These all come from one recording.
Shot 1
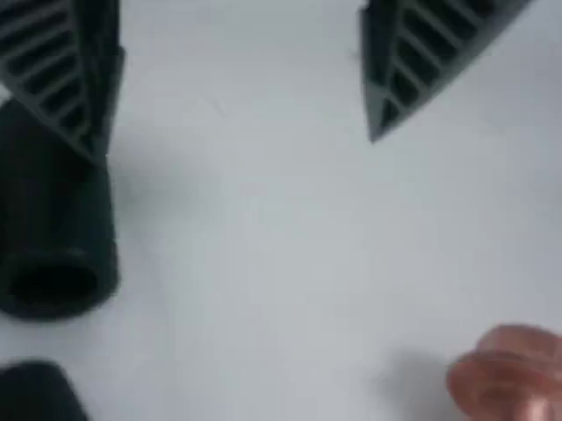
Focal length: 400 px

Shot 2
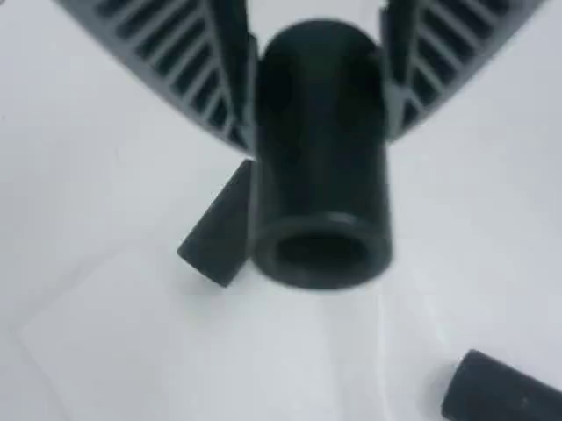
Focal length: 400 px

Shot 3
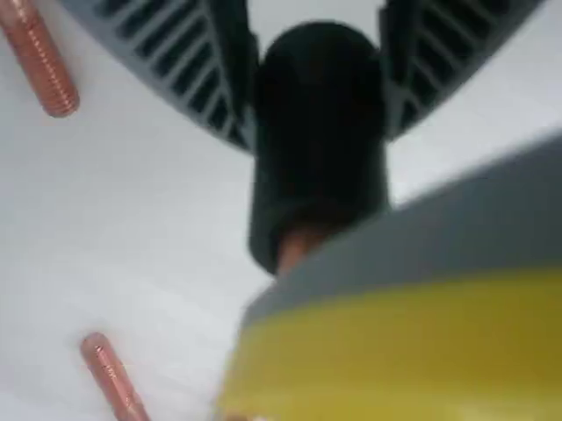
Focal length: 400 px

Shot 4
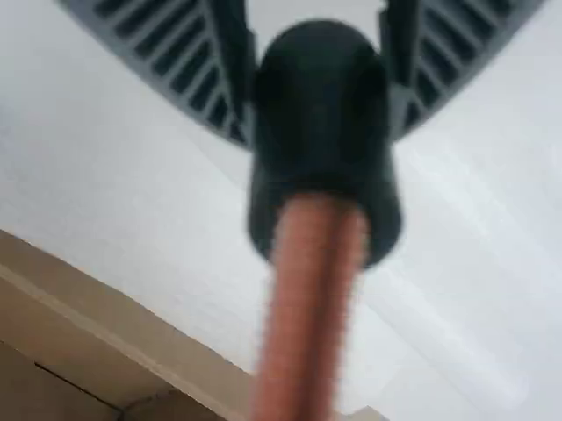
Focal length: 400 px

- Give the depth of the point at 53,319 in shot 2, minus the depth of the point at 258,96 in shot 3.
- 5.8 in
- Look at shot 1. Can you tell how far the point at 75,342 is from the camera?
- about 8.9 in
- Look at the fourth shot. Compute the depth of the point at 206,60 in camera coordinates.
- about 2.8 in
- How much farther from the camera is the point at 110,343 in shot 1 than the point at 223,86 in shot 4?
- 6.0 in
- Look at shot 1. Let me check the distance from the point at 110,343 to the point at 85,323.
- about 0.7 in
